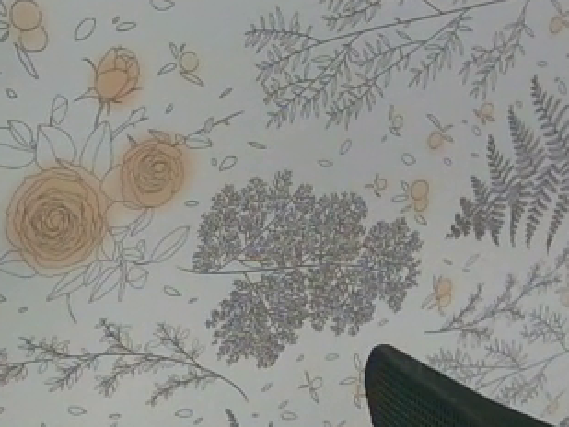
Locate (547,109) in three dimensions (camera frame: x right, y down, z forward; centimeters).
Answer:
(13.2, -5.2, 39.9)

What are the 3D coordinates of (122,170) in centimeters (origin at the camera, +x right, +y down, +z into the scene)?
(-6.1, -1.6, 26.8)

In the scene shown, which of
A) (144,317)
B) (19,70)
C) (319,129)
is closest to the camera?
(19,70)

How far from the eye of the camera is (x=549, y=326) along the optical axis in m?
0.451

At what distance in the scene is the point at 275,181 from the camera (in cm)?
31.0

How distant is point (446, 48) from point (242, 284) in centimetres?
14.2

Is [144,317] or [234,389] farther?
[234,389]

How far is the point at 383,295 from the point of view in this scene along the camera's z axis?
365mm

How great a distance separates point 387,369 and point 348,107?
0.653 feet

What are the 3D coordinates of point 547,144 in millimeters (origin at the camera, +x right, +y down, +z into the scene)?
(134, -35, 406)

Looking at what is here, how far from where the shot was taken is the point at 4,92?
236 mm

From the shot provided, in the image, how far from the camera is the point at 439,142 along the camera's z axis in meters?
0.360

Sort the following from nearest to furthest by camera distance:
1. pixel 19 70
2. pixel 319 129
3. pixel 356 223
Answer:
pixel 19 70
pixel 319 129
pixel 356 223

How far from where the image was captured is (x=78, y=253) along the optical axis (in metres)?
0.265

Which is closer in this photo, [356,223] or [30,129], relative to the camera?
[30,129]

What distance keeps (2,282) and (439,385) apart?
0.594ft

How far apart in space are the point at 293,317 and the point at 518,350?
171 millimetres

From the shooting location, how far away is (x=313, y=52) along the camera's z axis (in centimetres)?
30.6

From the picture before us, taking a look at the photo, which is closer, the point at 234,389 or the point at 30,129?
the point at 30,129

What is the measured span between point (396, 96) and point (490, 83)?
2.31 inches

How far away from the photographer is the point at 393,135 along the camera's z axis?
342 millimetres

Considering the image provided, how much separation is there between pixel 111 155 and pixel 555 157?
0.253 m

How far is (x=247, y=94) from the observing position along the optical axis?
29.2 centimetres
